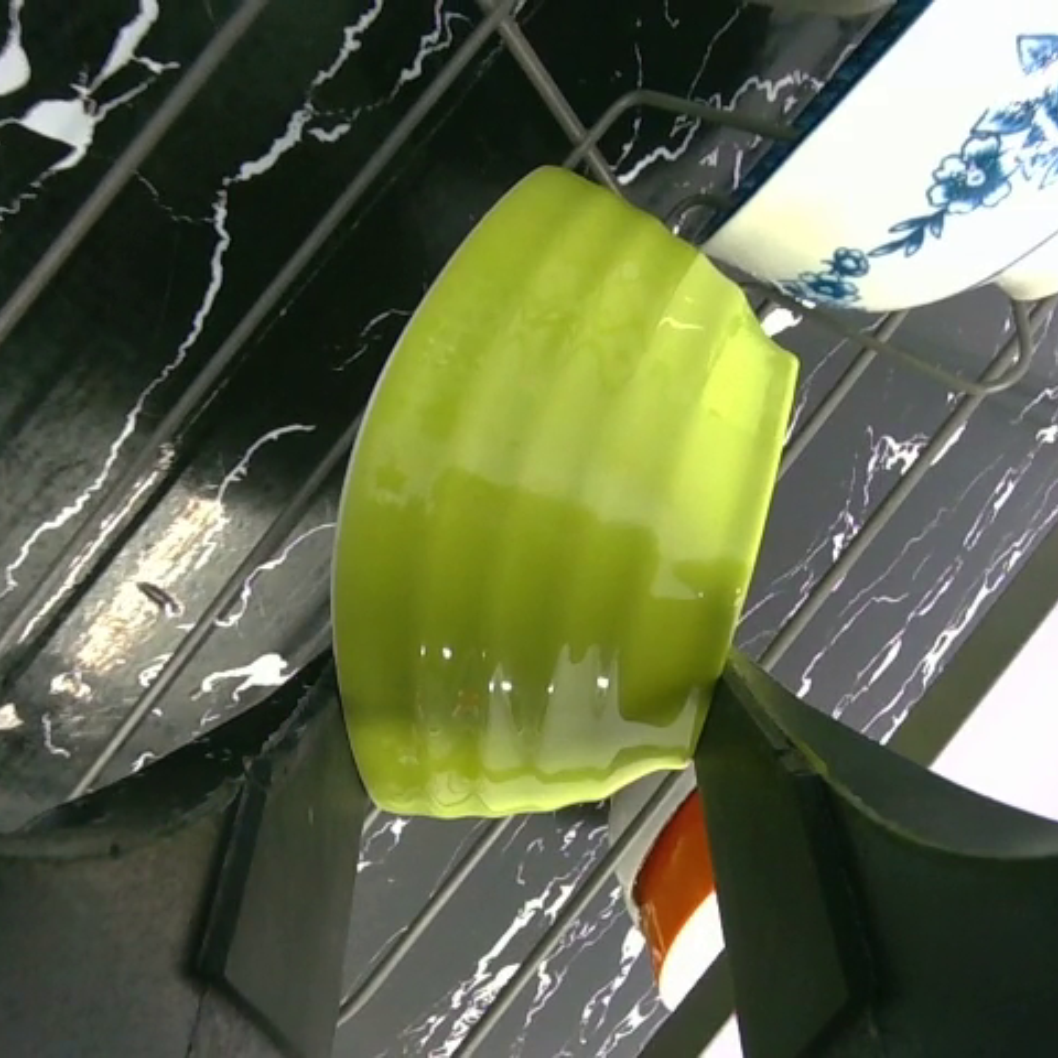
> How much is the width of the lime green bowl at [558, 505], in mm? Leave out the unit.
52
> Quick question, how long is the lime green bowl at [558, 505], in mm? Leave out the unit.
90
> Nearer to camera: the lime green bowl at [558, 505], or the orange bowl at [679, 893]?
lime green bowl
